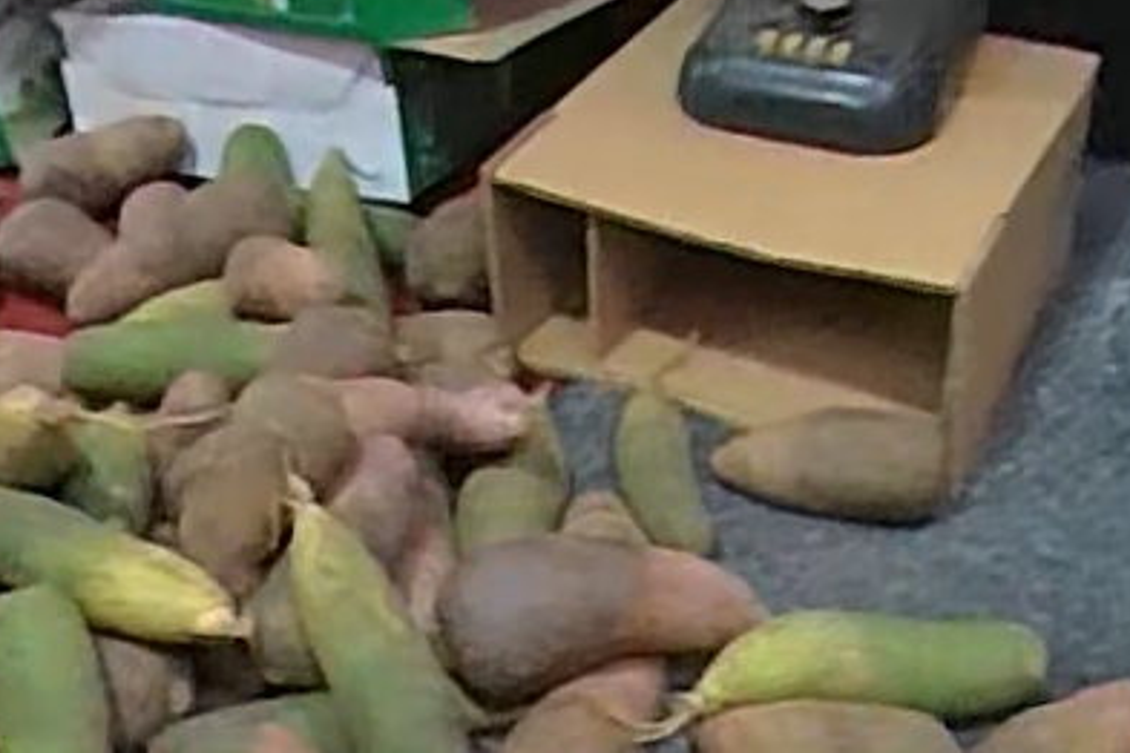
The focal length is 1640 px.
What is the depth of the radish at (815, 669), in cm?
91.0
